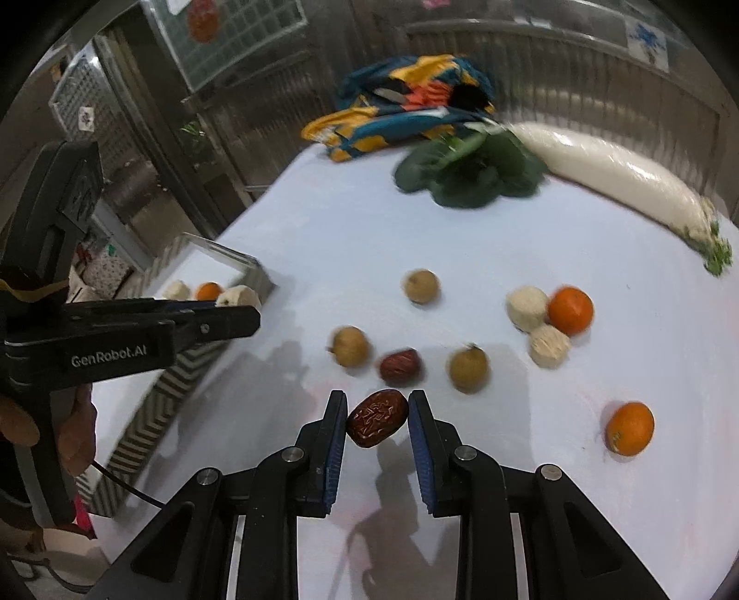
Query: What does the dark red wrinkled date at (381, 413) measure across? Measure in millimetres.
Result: 19
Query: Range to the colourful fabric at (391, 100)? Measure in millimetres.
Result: 402
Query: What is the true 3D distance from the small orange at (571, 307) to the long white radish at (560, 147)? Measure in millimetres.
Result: 225
